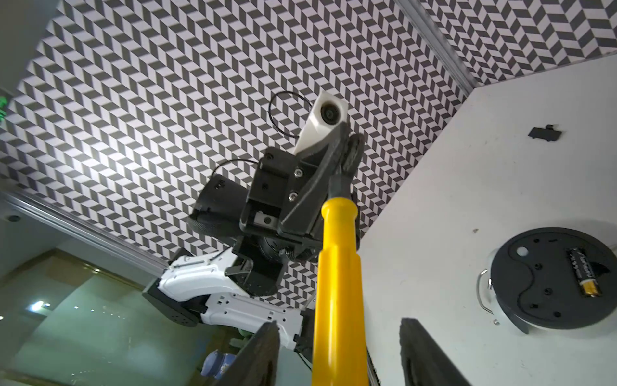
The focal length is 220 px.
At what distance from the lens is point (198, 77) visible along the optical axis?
0.545 meters

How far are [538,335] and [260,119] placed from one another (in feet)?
2.075

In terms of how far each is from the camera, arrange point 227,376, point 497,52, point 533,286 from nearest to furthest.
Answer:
point 227,376
point 533,286
point 497,52

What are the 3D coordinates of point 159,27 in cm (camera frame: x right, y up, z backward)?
(-32.8, 34.1, -50.6)

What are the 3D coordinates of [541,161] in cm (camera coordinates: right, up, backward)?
(39.5, 5.1, -35.4)

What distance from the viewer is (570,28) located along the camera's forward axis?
0.384 m

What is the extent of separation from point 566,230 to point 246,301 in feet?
1.657

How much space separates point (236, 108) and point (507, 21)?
633 millimetres

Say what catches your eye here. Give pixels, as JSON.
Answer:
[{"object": "battery", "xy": [586, 273]}]

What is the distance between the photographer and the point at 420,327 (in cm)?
7.4

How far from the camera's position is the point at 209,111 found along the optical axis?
1.867 ft

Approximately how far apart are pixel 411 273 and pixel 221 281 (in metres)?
0.365

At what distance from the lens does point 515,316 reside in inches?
9.61

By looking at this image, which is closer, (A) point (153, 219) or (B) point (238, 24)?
(B) point (238, 24)

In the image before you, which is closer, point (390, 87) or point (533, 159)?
point (533, 159)

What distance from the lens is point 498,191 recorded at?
1.259 ft

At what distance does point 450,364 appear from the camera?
0.195 ft

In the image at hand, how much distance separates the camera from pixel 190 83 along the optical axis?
21.48 inches
